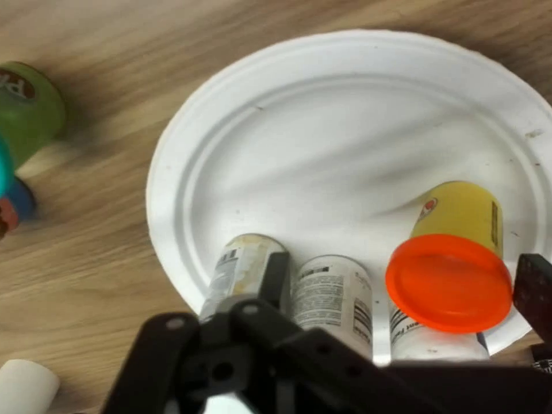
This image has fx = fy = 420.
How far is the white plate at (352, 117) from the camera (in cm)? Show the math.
True size ~ 20.5 cm
Opposite edges: (167, 274), (551, 108)
Size in pixels = sqrt((551 - 167)**2 + (274 - 108)**2) = 418 px
Distance = focal length * true size / size in pixels = 420 * 20.5 / 418 = 20.6 cm
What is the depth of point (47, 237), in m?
0.256
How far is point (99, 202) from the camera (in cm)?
23.7
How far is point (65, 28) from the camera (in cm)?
18.3
